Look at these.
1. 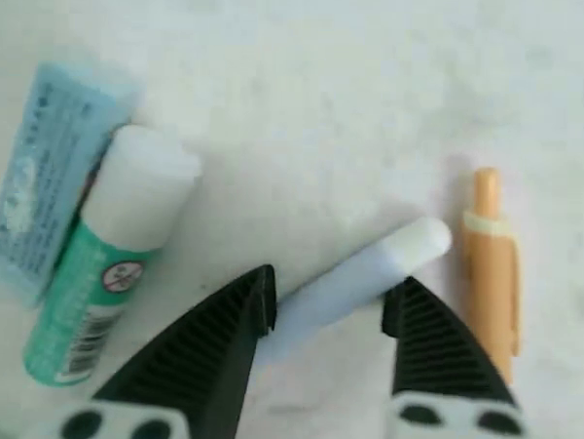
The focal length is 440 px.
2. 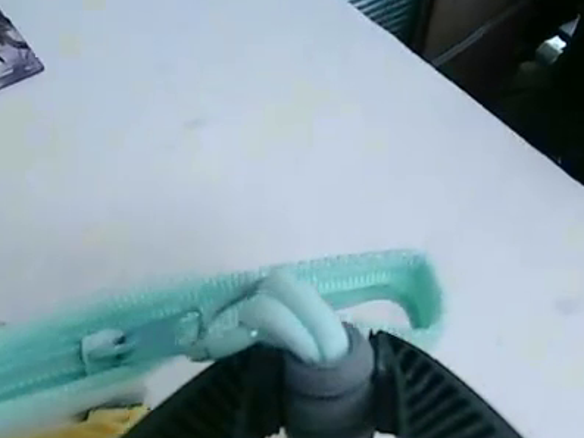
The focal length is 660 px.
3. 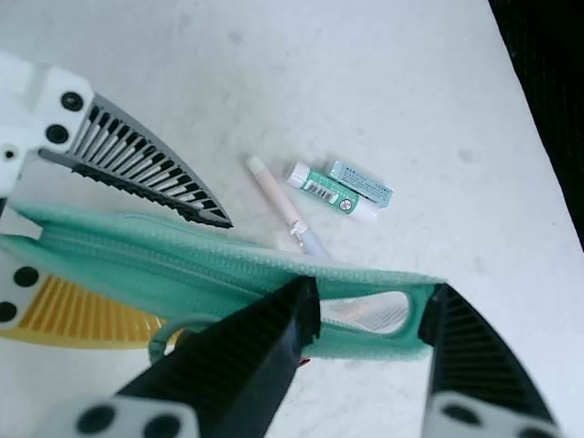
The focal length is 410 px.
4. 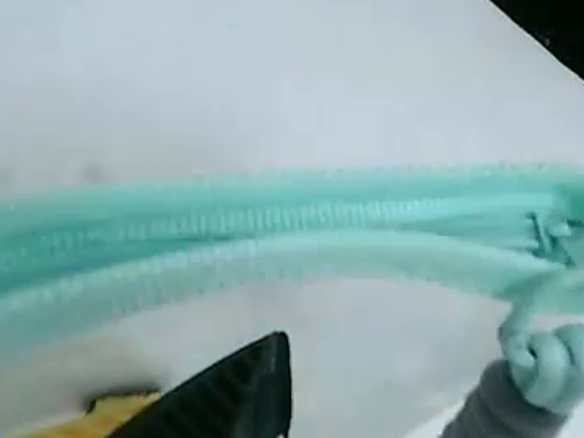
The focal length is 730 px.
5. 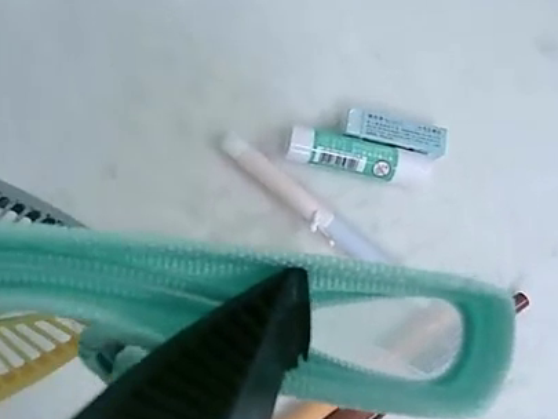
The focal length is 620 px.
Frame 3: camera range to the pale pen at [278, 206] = 28 cm
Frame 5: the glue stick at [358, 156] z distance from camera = 32 cm
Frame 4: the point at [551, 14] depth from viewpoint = 65 cm
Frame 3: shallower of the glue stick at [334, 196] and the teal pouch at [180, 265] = the teal pouch
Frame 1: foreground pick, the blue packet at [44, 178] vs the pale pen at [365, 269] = the blue packet
